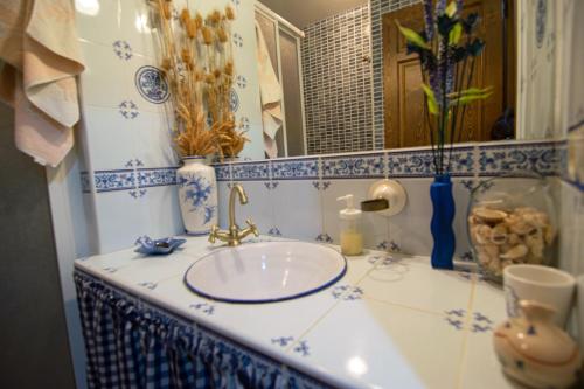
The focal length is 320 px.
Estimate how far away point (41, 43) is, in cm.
80.4
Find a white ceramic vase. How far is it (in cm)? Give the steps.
Pixel: (197, 195)
Opposite edges: (194, 157), (200, 235)
Apparent span = sqrt((200 - 194)**2 + (235 - 157)**2) = 78 px
Real span ~ 26.4 cm
Distance from the camera = focal length * real span / apparent span = 320 * 26.4 / 78 = 108.3 cm
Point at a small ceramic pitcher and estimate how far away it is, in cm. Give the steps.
Pixel: (536, 348)
Opposite edges: (509, 319), (570, 384)
Apparent span = sqrt((570 - 509)**2 + (384 - 319)**2) = 89 px
Real span ~ 10.1 cm
Distance from the camera = focal length * real span / apparent span = 320 * 10.1 / 89 = 36.3 cm
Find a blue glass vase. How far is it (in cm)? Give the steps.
Pixel: (443, 222)
Opposite edges: (442, 174), (443, 268)
Apparent span = sqrt((443 - 442)**2 + (268 - 174)**2) = 94 px
Real span ~ 19.5 cm
Distance from the camera = focal length * real span / apparent span = 320 * 19.5 / 94 = 66.4 cm
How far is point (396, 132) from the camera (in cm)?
84.9
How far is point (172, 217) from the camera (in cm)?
114.5
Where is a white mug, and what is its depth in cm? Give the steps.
Pixel: (539, 289)
Opposite edges: (503, 279), (572, 298)
Apparent span = sqrt((572 - 503)**2 + (298 - 279)**2) = 72 px
Real span ~ 9.2 cm
Distance from the camera = focal length * real span / apparent span = 320 * 9.2 / 72 = 40.9 cm
